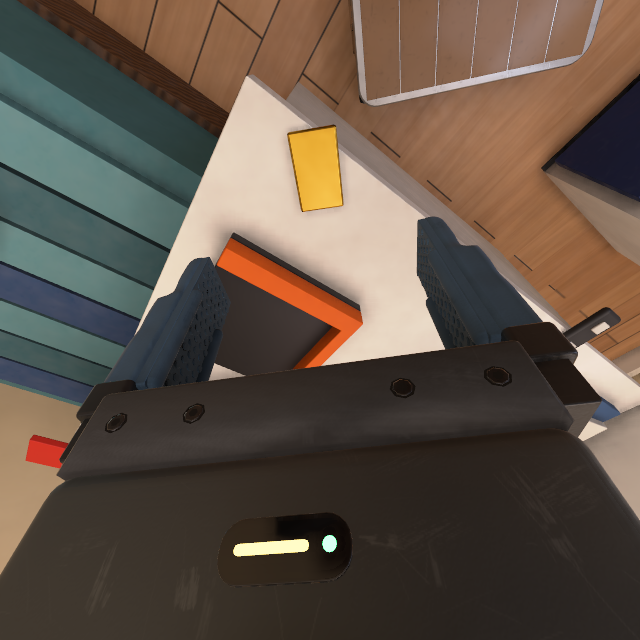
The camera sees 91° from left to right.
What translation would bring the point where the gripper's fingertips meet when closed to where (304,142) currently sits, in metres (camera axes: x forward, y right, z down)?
(0.200, -0.015, -0.171)

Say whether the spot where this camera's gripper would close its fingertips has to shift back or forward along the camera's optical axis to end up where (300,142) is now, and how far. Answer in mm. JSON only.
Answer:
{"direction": "forward", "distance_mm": 200}

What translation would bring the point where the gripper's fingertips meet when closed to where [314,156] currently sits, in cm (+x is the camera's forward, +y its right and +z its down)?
(20.9, -0.4, -16.0)

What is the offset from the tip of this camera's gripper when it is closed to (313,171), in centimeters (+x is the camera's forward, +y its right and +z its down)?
(21.9, -0.6, -14.8)

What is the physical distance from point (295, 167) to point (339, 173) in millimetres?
52

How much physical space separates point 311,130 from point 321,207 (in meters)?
0.085

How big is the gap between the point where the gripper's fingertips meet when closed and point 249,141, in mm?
279

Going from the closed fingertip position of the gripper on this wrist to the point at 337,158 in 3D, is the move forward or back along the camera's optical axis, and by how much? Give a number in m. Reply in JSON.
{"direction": "forward", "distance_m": 0.211}

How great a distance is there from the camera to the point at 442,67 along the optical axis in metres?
0.800

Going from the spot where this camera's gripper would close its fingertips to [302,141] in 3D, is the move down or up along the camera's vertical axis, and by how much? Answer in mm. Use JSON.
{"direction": "up", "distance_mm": 172}

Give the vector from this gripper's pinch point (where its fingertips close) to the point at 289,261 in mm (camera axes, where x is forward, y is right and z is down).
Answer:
(302, -42, -58)

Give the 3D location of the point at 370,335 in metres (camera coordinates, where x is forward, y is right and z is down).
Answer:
(0.548, 0.088, 0.027)

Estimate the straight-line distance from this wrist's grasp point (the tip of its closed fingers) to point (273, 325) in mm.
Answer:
365

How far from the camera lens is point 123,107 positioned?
604 mm

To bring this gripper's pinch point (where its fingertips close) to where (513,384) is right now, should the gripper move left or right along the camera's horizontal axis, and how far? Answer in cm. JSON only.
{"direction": "right", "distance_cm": 3.7}

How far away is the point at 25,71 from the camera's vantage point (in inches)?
19.69

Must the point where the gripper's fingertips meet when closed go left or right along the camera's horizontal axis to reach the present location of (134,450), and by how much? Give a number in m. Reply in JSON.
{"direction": "left", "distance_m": 0.034}

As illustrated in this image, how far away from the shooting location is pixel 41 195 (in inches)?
23.56

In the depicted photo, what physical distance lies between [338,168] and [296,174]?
5.0cm

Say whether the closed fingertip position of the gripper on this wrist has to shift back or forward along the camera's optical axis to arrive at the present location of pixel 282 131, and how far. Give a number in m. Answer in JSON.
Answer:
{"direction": "forward", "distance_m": 0.198}
